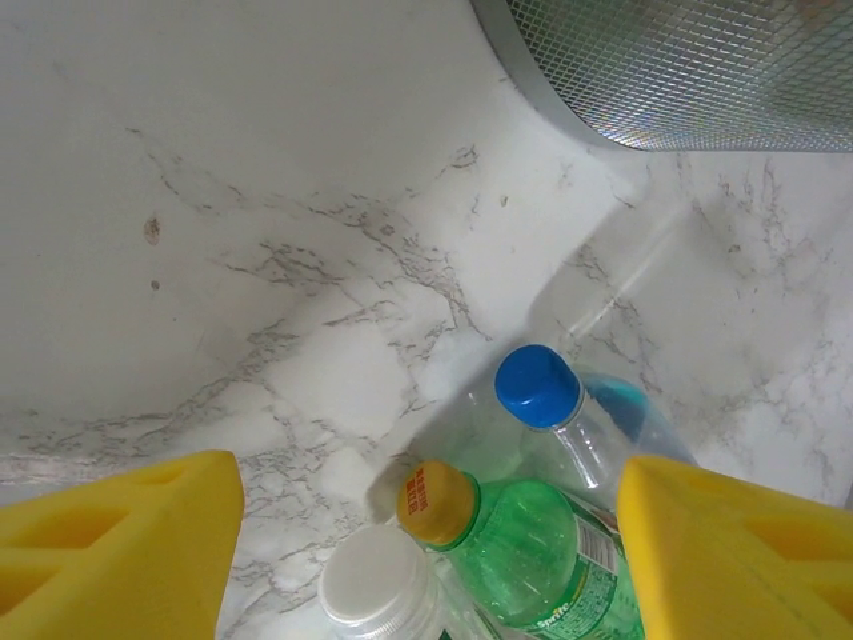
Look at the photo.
- Looking at the picture, would you say the green Sprite bottle seen at (533,560) is left or right of the white-capped bottle seen at (373,594)?
- Right
- Would the fingertips undershoot the green Sprite bottle seen at (533,560) if the gripper advanced 110 mm?
- Nope
